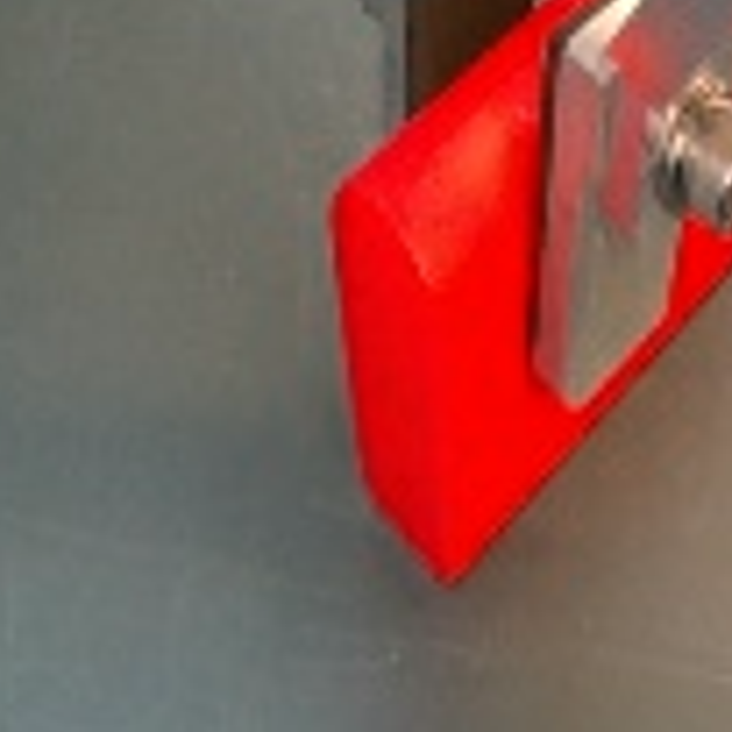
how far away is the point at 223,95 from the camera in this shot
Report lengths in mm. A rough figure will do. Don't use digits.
Two hundred ten millimetres
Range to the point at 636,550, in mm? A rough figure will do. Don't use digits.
One hundred sixty-one millimetres
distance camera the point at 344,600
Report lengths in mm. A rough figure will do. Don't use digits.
One hundred sixty millimetres
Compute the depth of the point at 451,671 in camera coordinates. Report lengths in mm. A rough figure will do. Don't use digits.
One hundred fifty-four millimetres
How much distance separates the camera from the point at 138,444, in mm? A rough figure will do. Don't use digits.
One hundred seventy-five millimetres
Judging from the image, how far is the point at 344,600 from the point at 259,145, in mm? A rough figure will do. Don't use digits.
Seventy-one millimetres
